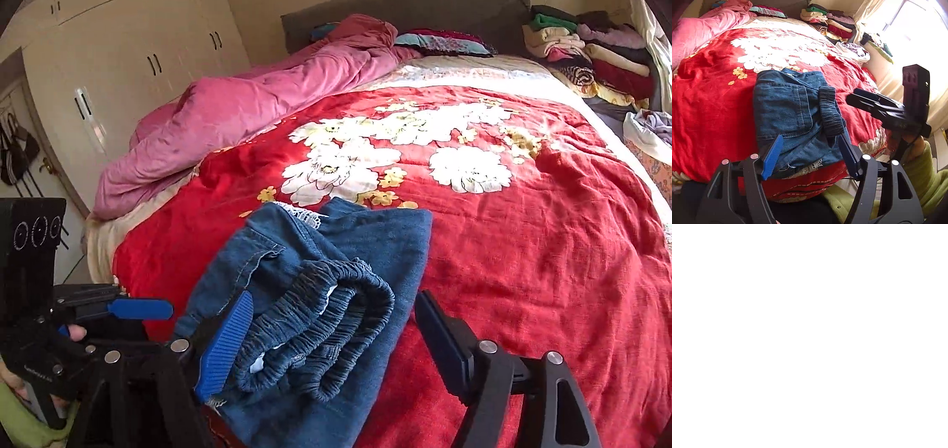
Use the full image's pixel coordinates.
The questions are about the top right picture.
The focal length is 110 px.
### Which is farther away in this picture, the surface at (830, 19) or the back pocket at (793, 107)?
The surface at (830, 19).

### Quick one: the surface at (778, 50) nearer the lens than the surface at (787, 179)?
No.

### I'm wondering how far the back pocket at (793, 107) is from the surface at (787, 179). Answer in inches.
About 5.0 in.

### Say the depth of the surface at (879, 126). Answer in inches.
About 12.1 in.

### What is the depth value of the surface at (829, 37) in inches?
About 57.5 in.

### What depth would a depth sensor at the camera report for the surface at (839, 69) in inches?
About 16.2 in.

